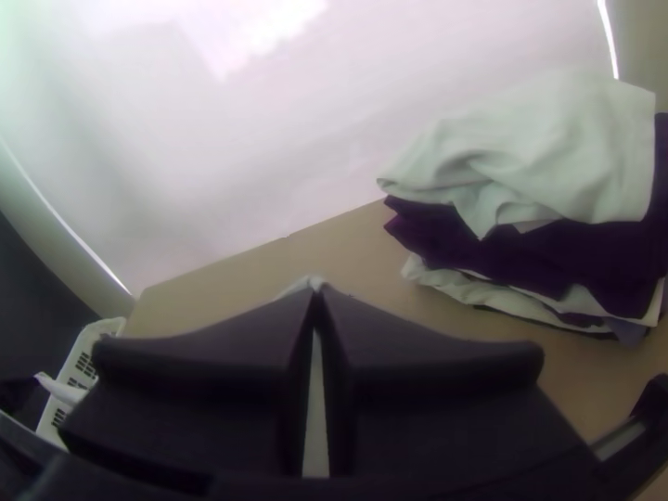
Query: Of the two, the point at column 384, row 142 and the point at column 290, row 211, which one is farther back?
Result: point at column 290, row 211
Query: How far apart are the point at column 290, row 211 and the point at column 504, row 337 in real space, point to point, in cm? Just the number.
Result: 61.1
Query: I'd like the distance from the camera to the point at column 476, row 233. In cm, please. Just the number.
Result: 28.0
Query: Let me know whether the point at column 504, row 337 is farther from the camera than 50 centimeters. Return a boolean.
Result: False
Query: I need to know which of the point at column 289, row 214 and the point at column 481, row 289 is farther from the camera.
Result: point at column 289, row 214
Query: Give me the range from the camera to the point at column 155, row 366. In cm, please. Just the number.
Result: 3.8
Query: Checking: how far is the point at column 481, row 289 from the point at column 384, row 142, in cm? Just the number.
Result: 42.3
